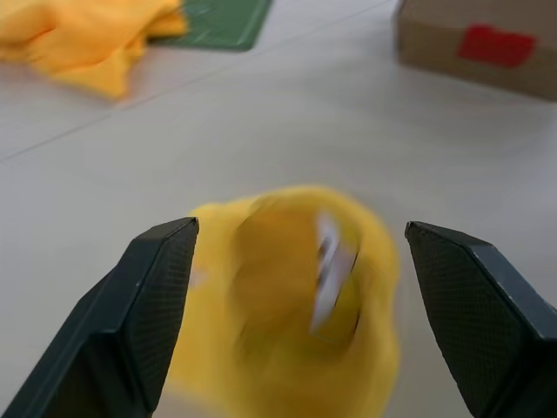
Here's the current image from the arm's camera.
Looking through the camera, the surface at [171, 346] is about 79 millimeters away.
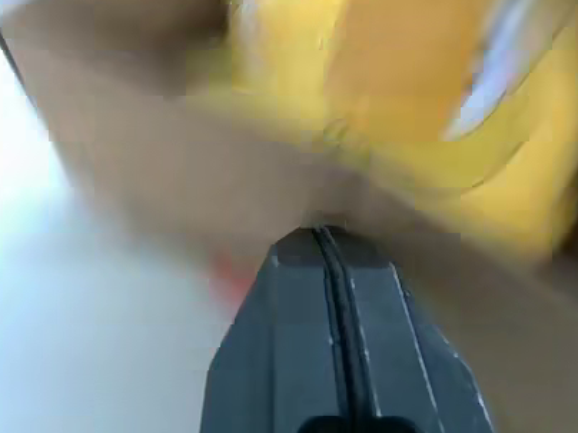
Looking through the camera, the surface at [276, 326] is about 65 millimeters away.
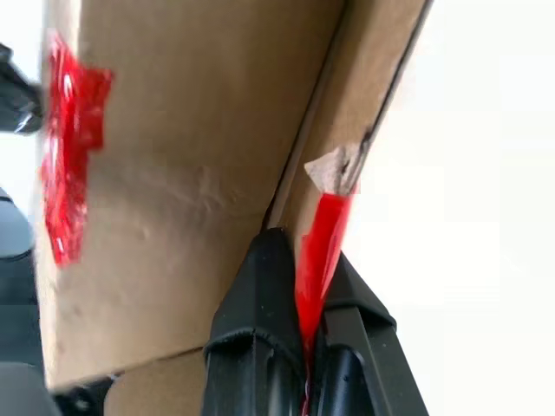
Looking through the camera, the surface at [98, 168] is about 67 millimeters away.
